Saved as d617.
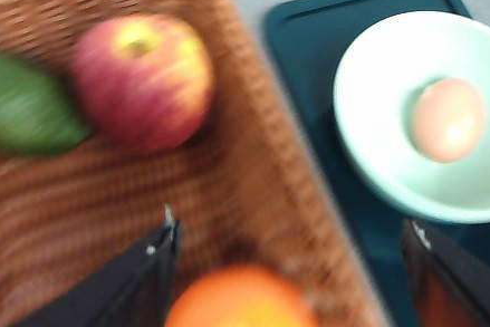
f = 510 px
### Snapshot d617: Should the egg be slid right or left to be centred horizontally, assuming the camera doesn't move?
Left

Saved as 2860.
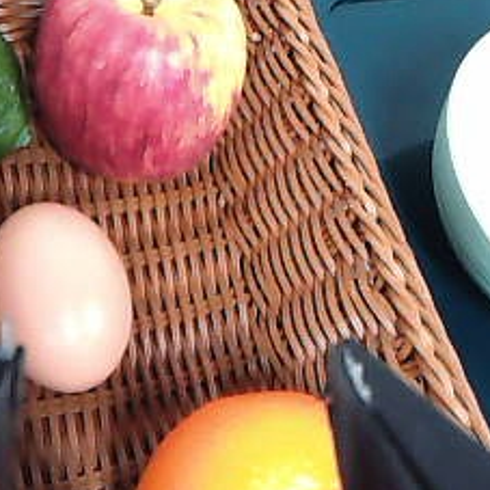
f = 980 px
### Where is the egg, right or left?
Left

